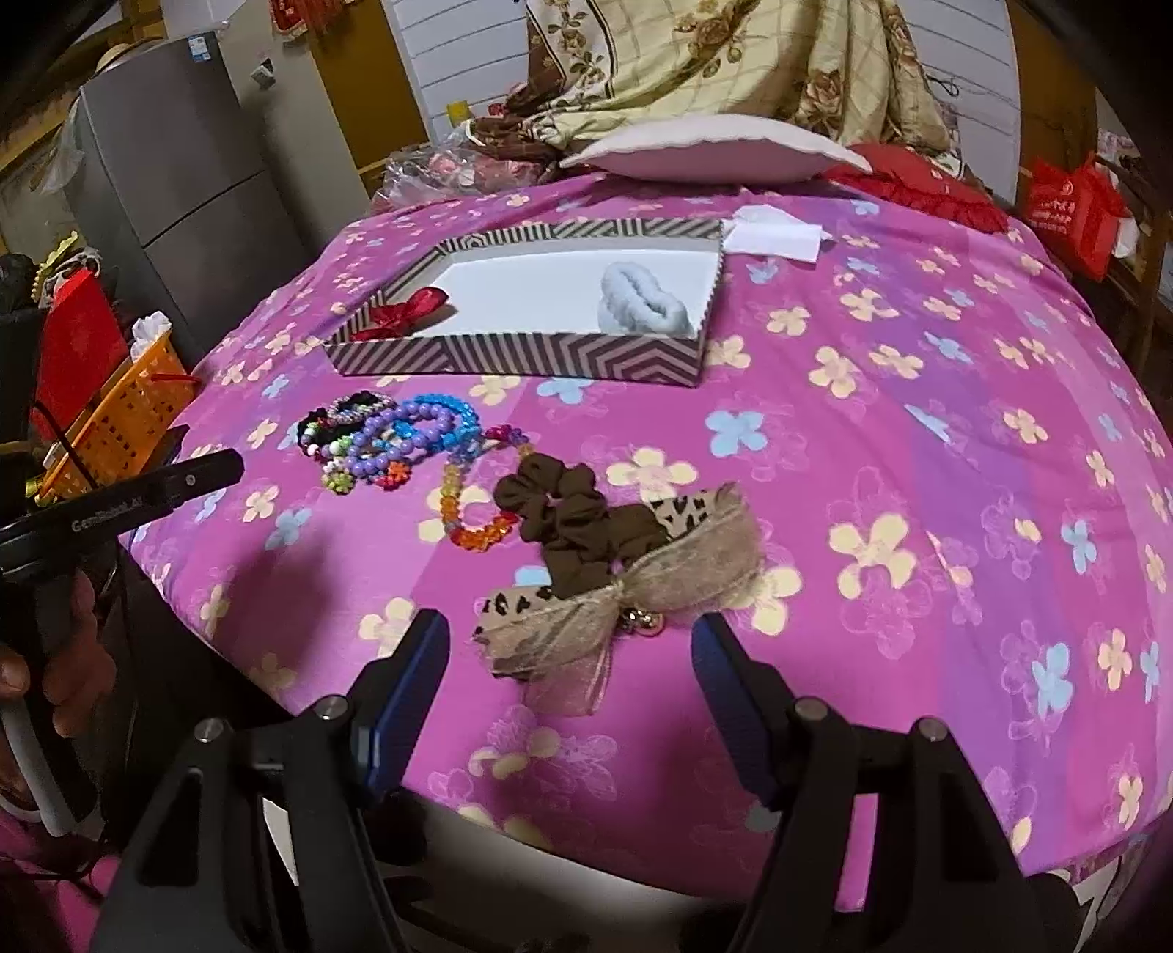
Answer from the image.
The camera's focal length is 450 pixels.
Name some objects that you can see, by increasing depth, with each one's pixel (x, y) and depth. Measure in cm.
- brown bow scrunchie: [560, 508]; 18.8 cm
- orange bead bracelet: [501, 436]; 26.1 cm
- striped shallow box: [653, 359]; 26.1 cm
- white paper: [765, 230]; 37.1 cm
- red hair bow: [396, 319]; 38.0 cm
- pink pillow: [721, 149]; 43.5 cm

